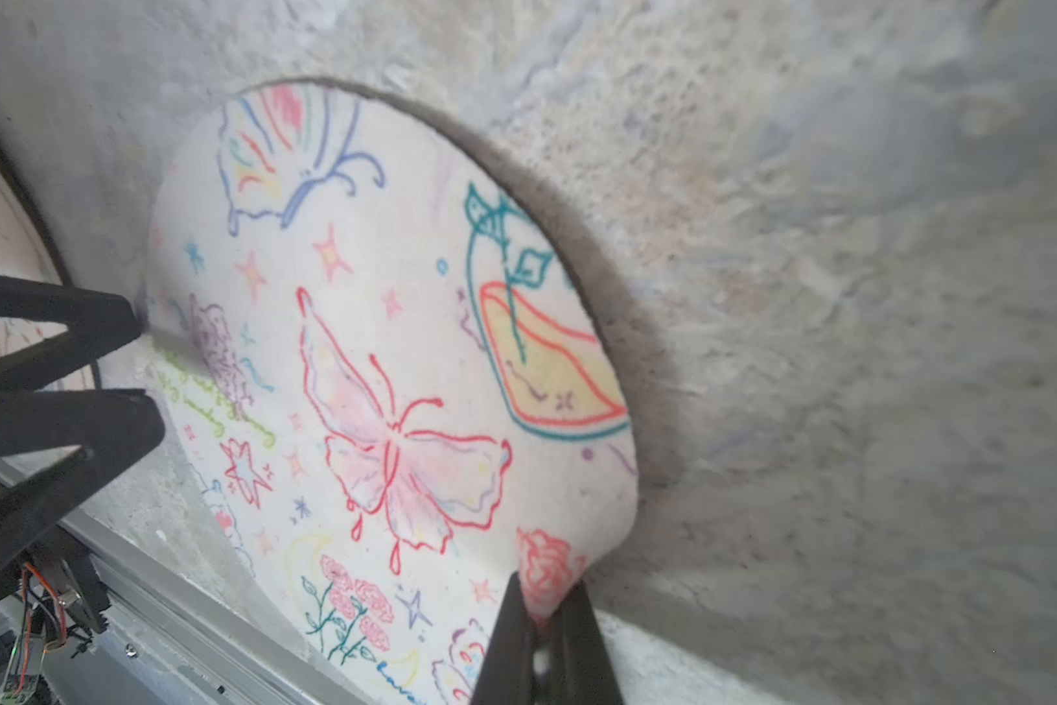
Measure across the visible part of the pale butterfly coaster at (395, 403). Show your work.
True span ≈ 13.3 cm
Edge pixels: (169, 167), (569, 585)
Span in pixels = √((569 − 169)² + (585 − 167)²) = 579 px
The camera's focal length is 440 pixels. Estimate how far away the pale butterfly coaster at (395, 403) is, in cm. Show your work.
Depth = focal length × true span / span in pixels = 440 × 13.3 / 579 = 10.1 cm
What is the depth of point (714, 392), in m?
0.07
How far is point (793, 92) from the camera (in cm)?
5.3
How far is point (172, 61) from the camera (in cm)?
9.8
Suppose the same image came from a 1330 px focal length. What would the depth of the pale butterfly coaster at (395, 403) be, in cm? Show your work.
Depth = focal length × true span / span in pixels = 1330 × 13.3 / 579 = 30.6 cm
